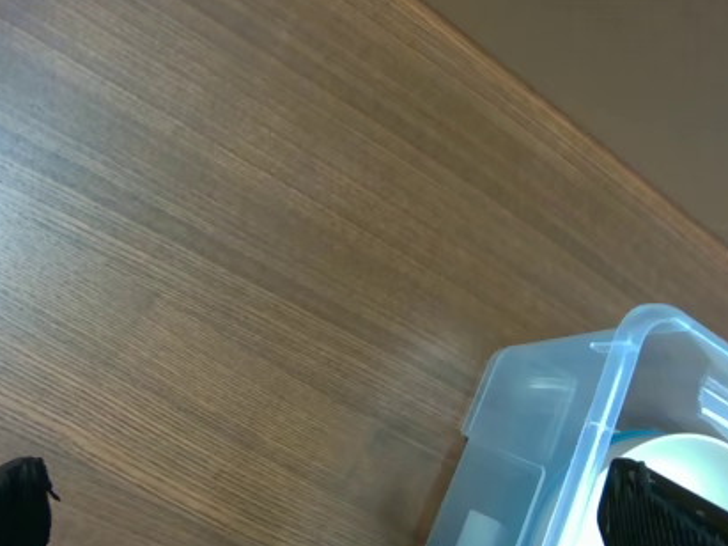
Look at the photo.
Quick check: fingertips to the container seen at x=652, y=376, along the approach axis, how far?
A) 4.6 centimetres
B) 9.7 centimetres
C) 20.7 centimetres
C) 20.7 centimetres
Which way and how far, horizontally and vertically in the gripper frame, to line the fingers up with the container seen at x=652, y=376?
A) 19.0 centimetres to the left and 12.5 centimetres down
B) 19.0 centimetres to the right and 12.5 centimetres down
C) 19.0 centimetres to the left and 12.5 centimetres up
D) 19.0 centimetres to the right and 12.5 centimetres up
B) 19.0 centimetres to the right and 12.5 centimetres down
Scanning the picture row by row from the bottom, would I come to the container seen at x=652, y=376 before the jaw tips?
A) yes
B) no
B) no
